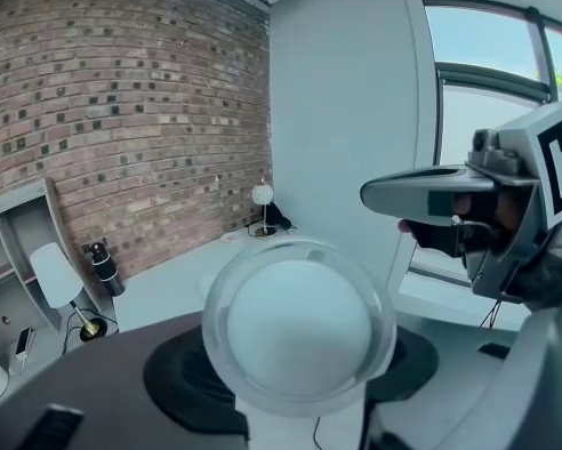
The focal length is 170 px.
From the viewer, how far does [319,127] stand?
1.05 meters

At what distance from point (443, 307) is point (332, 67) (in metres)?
1.78

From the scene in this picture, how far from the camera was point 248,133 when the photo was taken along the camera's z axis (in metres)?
1.13

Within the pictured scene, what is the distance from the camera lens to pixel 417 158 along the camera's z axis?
2.420ft

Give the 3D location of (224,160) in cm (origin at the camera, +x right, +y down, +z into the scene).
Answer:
(-36.6, -41.3, 104.6)

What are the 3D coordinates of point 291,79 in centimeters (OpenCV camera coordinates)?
(6.3, -106.7, 103.2)

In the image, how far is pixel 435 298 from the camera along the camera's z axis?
0.88m

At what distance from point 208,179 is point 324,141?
0.79 metres

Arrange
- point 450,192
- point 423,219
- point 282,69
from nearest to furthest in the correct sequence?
point 450,192
point 423,219
point 282,69

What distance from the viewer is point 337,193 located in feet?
3.69

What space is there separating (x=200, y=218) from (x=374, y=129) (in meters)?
1.18

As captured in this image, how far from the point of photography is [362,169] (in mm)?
974

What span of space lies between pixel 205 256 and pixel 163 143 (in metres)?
0.65

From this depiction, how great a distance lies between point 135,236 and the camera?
0.73 meters

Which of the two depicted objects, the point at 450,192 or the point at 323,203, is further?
the point at 323,203

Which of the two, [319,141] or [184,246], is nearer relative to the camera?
[184,246]

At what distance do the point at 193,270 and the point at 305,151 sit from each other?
104.6 cm

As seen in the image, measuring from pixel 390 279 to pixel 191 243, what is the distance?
1.34 metres

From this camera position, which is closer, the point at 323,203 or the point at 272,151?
the point at 323,203

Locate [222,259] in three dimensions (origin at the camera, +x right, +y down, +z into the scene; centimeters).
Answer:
(-32.3, 19.1, 91.5)

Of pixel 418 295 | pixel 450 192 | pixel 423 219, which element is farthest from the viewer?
pixel 418 295

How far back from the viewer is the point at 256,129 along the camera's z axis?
3.841 ft

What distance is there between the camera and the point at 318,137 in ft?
3.56
